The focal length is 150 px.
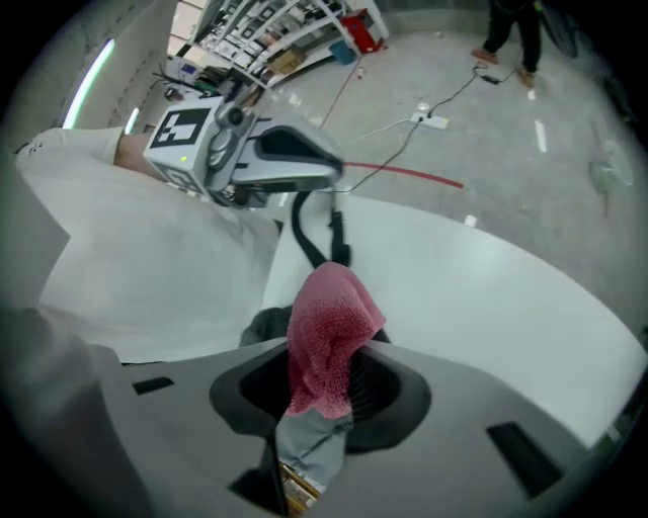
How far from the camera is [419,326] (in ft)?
0.49

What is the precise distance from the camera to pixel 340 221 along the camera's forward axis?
19.3 centimetres

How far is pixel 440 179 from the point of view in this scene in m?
0.70

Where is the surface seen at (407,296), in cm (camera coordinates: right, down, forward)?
(9.5, 3.8, 15.8)

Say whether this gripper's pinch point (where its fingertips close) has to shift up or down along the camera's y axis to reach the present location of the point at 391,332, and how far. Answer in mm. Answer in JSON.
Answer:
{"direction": "down", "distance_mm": 29}

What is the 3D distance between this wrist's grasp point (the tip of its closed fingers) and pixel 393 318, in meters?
0.11

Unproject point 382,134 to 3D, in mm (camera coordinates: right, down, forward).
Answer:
(442, -965, 897)

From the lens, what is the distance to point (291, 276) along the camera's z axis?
0.27 m

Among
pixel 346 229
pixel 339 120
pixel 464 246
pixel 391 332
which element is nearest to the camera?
pixel 464 246

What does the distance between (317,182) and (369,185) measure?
97.4cm

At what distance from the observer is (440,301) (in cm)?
13.7

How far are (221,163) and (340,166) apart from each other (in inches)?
4.57

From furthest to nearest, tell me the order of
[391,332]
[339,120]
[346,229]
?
[339,120] > [346,229] > [391,332]

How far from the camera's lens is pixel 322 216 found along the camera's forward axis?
220 mm

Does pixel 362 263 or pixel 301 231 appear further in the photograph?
pixel 301 231

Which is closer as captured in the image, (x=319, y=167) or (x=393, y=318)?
(x=319, y=167)

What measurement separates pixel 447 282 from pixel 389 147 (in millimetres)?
1161

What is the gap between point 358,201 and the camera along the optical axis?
7.52 inches

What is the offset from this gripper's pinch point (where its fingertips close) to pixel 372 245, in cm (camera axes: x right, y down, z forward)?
(6.7, -7.5, 7.5)

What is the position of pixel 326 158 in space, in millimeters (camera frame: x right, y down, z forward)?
(4, -102, 131)

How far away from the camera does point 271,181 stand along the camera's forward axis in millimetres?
133

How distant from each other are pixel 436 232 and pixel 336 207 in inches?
5.12

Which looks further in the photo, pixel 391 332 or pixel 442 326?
pixel 391 332

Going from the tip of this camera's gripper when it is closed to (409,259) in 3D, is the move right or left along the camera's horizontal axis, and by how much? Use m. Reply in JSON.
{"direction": "right", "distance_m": 0.103}

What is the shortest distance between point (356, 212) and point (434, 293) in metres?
0.13

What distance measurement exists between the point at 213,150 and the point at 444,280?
0.864 ft

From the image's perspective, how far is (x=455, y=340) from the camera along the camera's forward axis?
0.12 meters
